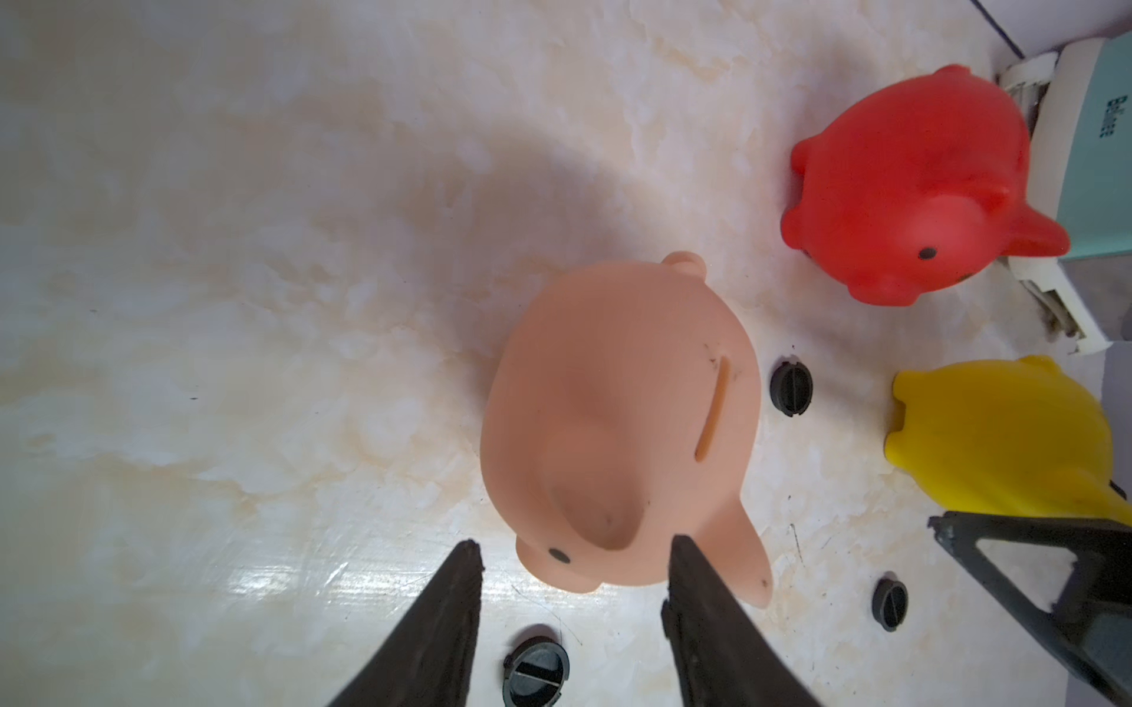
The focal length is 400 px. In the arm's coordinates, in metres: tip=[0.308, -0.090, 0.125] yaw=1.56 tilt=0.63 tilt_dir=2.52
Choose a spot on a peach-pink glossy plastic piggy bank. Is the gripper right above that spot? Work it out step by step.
Peach-pink glossy plastic piggy bank: pixel (627, 389)
Going straight down, the gripper lands at: (535, 517)
Offset right in the image ≈ 0.022 m
Offset up in the image ≈ 0.037 m
Image right, in the arm's axes = (cos(yaw), sin(yaw)) = (cos(1.56), sin(1.56)) = (0.011, 1.000)
Image up, in the arm's axes = (-sin(yaw), cos(yaw)) = (-1.000, 0.011)
Move = offset right × image right + offset up × image up = 0.022 × (0.011, 1.000) + 0.037 × (-1.000, 0.011) = (-0.037, 0.022) m
Target = tip + move = (0.308, -0.090) + (-0.037, 0.022) = (0.271, -0.068) m
Length of the move = √((-0.037)² + 0.022²) = 0.043 m
Lined up (within 0.02 m)? 0.043 ≥ 0.02, so no
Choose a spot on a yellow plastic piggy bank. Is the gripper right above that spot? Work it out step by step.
Yellow plastic piggy bank: pixel (1004, 440)
Going straight down, the gripper lands at: (535, 517)
Offset right in the image ≈ 0.321 m
Offset up in the image ≈ -0.008 m, after correcting for the viewing angle (in raw pixels, the point is above the landing spot)
Image right, in the arm's axes = (cos(yaw), sin(yaw)) = (cos(1.56), sin(1.56)) = (0.011, 1.000)
Image up, in the arm's axes = (-sin(yaw), cos(yaw)) = (-1.000, 0.011)
Move = offset right × image right + offset up × image up = 0.321 × (0.011, 1.000) + (-0.008) × (-1.000, 0.011) = (0.012, 0.321) m
Target = tip + move = (0.308, -0.090) + (0.012, 0.321) = (0.320, 0.231) m
Length of the move = √(0.012² + 0.321²) = 0.321 m
Lined up (within 0.02 m)? 0.321 ≥ 0.02, so no
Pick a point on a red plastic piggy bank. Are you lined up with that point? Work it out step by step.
Red plastic piggy bank: pixel (910, 210)
Going straight down, the gripper lands at: (535, 517)
Offset right in the image ≈ 0.196 m
Offset up in the image ≈ 0.114 m
Image right, in the arm's axes = (cos(yaw), sin(yaw)) = (cos(1.56), sin(1.56)) = (0.011, 1.000)
Image up, in the arm's axes = (-sin(yaw), cos(yaw)) = (-1.000, 0.011)
Move = offset right × image right + offset up × image up = 0.196 × (0.011, 1.000) + 0.114 × (-1.000, 0.011) = (-0.112, 0.197) m
Target = tip + move = (0.308, -0.090) + (-0.112, 0.197) = (0.196, 0.107) m
Length of the move = √((-0.112)² + 0.197²) = 0.227 m
Lined up (within 0.02 m)? 0.227 ≥ 0.02, so no
